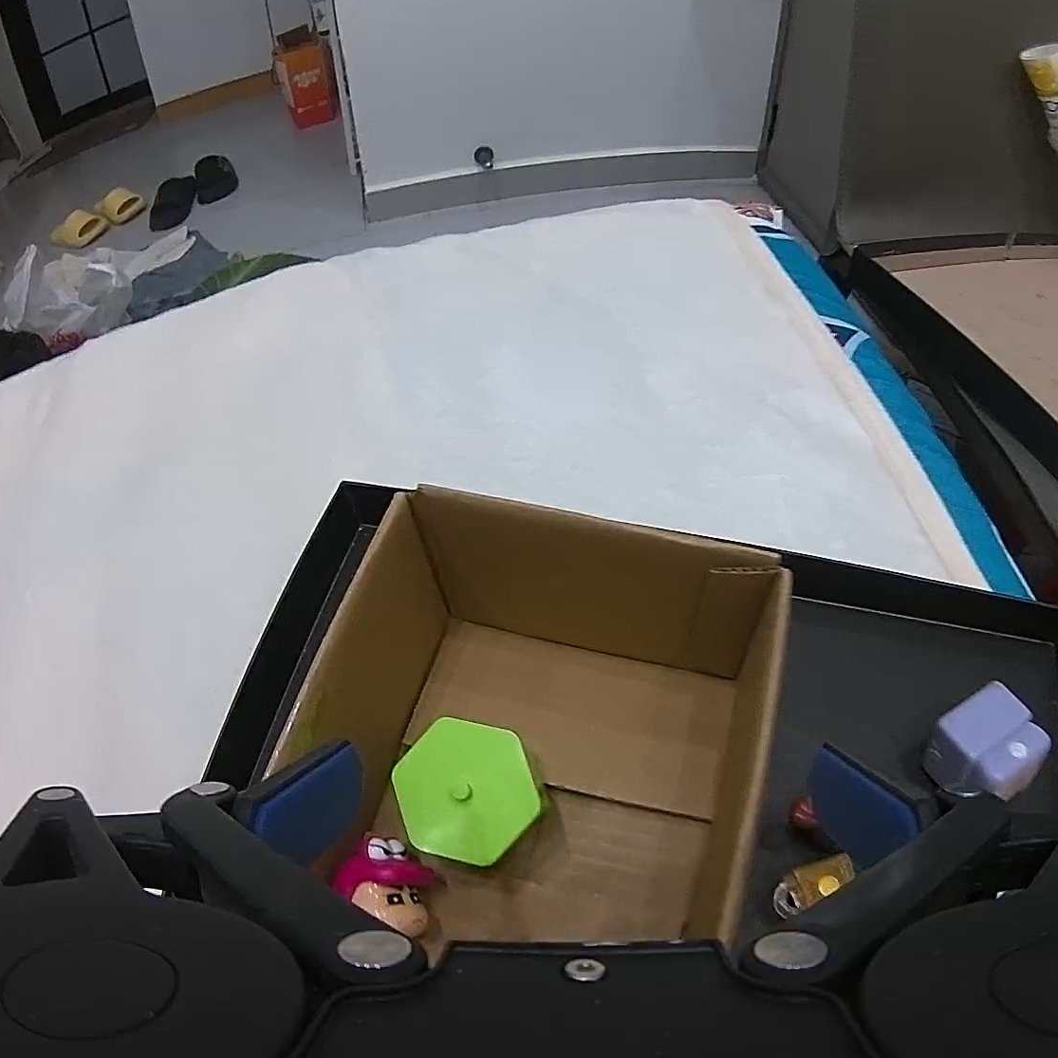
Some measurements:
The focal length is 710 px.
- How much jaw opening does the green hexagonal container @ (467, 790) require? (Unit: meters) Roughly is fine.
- To fit around the green hexagonal container @ (467, 790), the fingers should spread 0.05 meters.
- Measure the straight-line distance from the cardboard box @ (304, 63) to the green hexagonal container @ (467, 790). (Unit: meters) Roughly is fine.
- The actual distance between the cardboard box @ (304, 63) and the green hexagonal container @ (467, 790) is close to 2.14 meters.
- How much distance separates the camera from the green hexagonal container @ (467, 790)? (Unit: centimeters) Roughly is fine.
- From the viewpoint of this photo, the green hexagonal container @ (467, 790) is 25 centimeters away.
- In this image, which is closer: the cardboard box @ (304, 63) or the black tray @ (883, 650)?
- Looking at the cardboard box @ (304, 63) and the black tray @ (883, 650), the camera sits closer to the black tray.
